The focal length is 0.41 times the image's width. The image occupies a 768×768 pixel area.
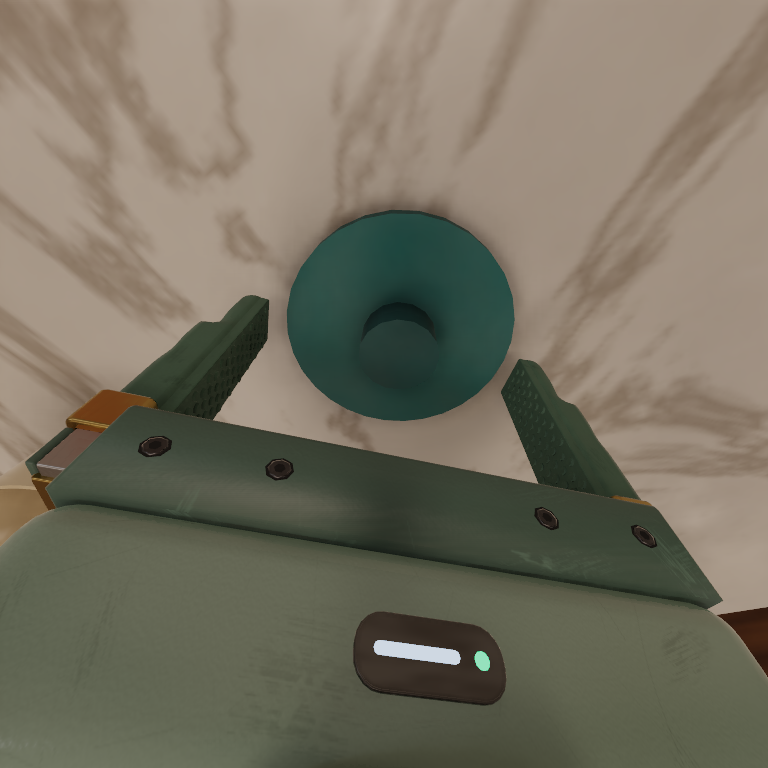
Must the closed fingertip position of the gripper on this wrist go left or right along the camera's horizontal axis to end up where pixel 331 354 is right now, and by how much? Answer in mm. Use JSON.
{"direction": "left", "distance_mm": 31}

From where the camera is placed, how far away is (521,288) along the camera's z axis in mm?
159

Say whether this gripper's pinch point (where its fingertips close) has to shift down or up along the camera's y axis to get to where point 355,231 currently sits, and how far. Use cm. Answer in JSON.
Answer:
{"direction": "up", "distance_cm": 4.7}

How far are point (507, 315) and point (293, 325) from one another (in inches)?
4.01

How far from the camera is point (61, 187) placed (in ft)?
0.465

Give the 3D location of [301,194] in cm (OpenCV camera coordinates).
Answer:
(-3.4, -7.8, 14.0)

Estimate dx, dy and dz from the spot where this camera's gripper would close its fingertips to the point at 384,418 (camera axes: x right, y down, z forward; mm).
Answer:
(-4, 36, 45)

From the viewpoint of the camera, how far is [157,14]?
111 millimetres

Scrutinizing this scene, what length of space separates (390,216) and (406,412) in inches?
4.03

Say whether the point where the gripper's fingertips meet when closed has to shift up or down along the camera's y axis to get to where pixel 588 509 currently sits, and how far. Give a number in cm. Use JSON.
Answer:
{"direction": "down", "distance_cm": 4.1}

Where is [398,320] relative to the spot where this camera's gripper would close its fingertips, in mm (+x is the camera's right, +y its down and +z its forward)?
(2, -11, -11)

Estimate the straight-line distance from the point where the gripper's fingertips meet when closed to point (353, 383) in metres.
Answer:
0.041

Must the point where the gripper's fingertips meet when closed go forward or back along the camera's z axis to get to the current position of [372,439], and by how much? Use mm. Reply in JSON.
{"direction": "forward", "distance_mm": 68}

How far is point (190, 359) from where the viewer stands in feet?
0.314

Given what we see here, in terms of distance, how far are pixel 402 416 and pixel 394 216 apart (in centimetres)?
10.5

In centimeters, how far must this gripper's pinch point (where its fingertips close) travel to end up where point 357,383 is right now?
4.0

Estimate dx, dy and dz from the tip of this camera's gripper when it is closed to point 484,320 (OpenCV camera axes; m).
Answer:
(0.043, -0.014, 0.007)

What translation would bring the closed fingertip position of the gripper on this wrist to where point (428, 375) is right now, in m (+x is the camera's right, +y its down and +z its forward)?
(0.016, 0.012, 0.004)

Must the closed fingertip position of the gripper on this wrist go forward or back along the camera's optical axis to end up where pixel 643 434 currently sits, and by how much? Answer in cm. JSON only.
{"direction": "forward", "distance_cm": 5.7}

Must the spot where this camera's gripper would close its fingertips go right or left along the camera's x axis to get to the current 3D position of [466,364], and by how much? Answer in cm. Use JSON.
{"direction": "right", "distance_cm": 3.8}
